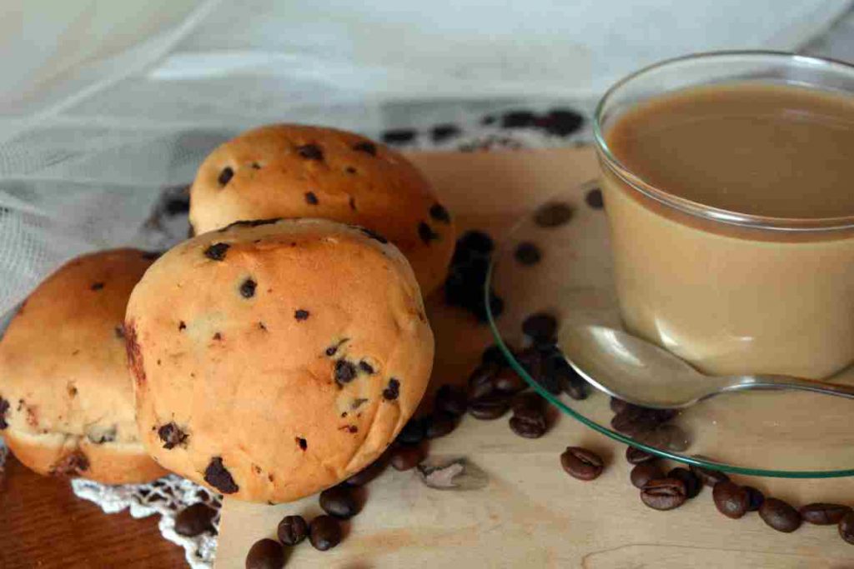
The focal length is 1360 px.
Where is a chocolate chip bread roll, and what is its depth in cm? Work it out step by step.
Position in the image: (276, 355)
Endpoints: (138, 401), (422, 306)
Apparent size = √((422 − 138)² + (401 − 306)²) = 299 px
Real size ≈ 7.5 cm
Depth = focal length × real size / apparent size = 1360 × 7.5 / 299 = 34.1 cm
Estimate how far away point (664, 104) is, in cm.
39.8
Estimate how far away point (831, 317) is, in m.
0.371
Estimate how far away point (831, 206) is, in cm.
35.1
